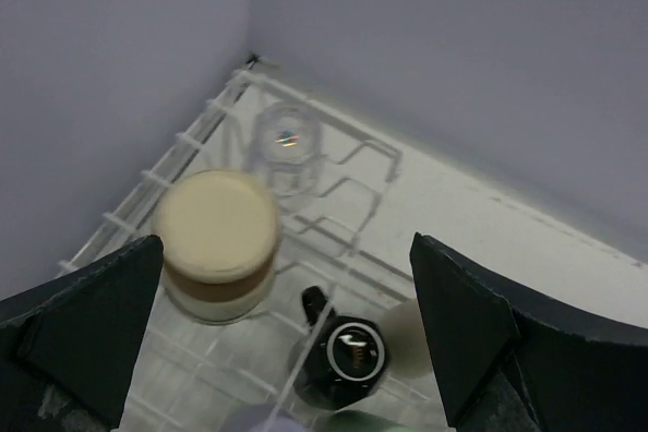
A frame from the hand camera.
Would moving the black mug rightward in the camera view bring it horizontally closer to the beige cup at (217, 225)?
No
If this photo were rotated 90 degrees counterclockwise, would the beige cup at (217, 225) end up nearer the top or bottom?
Bottom
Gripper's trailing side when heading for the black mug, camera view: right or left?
Left
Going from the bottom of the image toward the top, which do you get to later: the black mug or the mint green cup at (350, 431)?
The black mug
